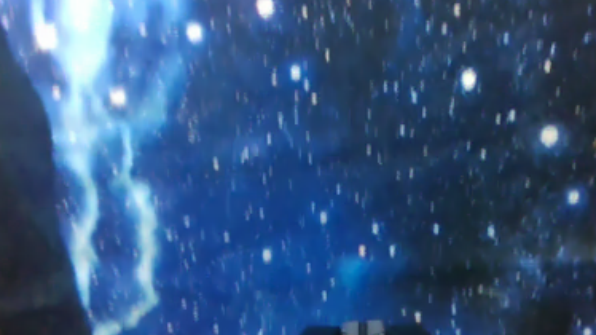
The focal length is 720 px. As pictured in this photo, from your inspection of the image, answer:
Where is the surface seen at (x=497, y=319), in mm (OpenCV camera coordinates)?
(105, 80, 400)

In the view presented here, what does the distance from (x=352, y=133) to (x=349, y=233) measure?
53 mm

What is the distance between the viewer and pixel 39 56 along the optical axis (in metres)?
0.389

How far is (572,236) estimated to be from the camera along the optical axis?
38.6cm

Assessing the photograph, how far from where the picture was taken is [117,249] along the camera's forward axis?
41.2cm

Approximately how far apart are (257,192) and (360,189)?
0.174 ft

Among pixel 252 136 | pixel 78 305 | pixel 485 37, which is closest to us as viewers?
pixel 485 37

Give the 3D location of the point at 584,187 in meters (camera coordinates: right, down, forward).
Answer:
(0.145, 0.010, 0.379)

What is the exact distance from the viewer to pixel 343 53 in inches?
14.74

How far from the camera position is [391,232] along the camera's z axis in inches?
15.57

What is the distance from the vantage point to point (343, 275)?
40.4cm

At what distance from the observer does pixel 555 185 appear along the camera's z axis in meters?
0.380

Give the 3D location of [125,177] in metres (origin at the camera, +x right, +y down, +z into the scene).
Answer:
(-0.087, 0.005, 0.402)

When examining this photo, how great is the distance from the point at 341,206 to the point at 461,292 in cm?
7.8

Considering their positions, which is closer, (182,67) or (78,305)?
(182,67)

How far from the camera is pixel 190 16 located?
0.377m

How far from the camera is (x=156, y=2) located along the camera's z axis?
37.7 cm

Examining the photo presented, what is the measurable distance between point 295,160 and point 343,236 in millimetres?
47

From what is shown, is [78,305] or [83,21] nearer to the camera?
[83,21]

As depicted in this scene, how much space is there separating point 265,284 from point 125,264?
7.3 centimetres

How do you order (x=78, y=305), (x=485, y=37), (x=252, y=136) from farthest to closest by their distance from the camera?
(x=78, y=305), (x=252, y=136), (x=485, y=37)

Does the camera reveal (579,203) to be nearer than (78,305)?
Yes

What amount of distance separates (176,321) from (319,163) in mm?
116
